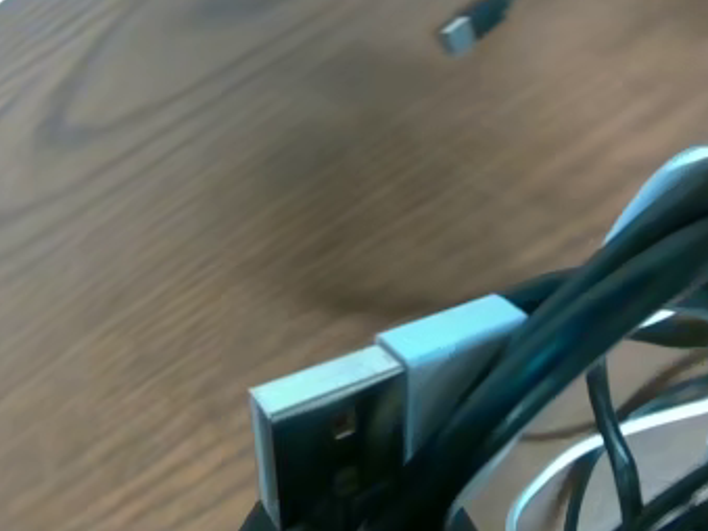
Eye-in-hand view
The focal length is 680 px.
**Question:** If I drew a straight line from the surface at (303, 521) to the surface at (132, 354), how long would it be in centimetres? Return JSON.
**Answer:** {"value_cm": 26.6}

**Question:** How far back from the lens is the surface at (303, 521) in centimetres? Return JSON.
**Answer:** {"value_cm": 7.3}

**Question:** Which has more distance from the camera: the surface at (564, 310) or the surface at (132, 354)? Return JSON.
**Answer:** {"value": "surface at (132, 354)"}

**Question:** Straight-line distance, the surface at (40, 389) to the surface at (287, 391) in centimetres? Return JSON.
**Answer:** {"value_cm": 29.7}

